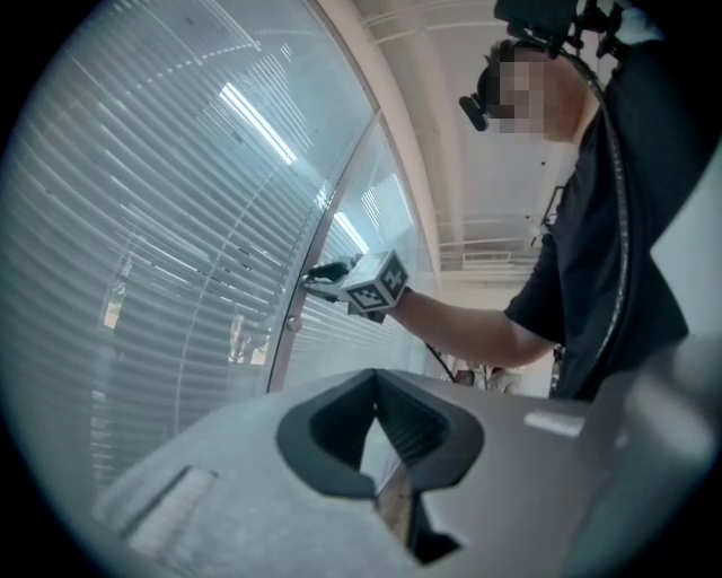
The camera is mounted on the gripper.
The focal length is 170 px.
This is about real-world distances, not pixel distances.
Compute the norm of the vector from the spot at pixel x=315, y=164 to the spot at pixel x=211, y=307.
47.8cm

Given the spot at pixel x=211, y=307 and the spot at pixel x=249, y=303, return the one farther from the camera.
The spot at pixel x=249, y=303

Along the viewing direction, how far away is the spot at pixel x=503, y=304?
281.1cm

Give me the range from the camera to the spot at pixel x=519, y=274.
254.8cm

